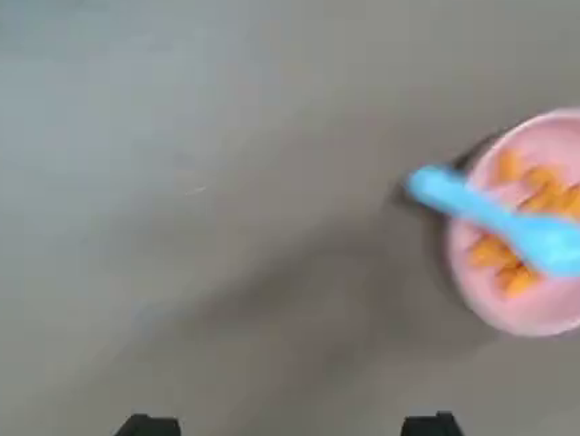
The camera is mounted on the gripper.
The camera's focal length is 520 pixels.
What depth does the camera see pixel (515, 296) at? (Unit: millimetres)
327 millimetres
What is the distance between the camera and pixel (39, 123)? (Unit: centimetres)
29.7 centimetres
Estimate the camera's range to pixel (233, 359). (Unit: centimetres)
33.8 centimetres
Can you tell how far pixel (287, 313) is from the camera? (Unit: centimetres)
33.9 centimetres
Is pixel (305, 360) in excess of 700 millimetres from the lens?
no
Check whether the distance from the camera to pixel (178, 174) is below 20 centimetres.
no
